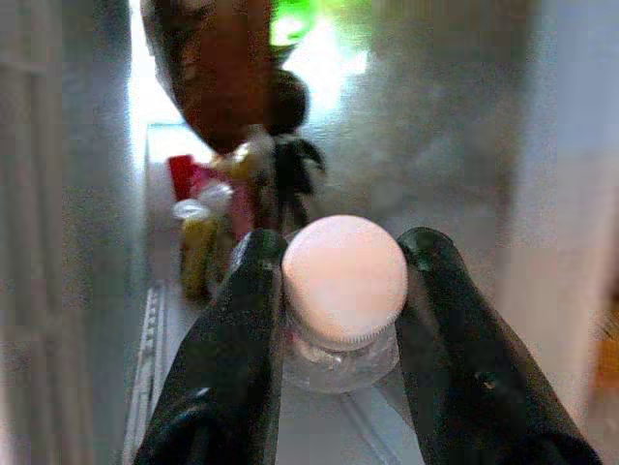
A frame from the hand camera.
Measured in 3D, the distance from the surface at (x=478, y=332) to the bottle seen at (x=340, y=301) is 0.03 metres.
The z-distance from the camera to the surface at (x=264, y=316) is 0.07 metres.
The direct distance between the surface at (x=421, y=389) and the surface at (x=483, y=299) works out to 0.02 metres.
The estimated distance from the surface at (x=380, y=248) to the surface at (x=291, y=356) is 0.03 metres.
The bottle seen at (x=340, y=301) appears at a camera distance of 0.08 metres.
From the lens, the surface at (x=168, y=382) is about 0.06 metres away.
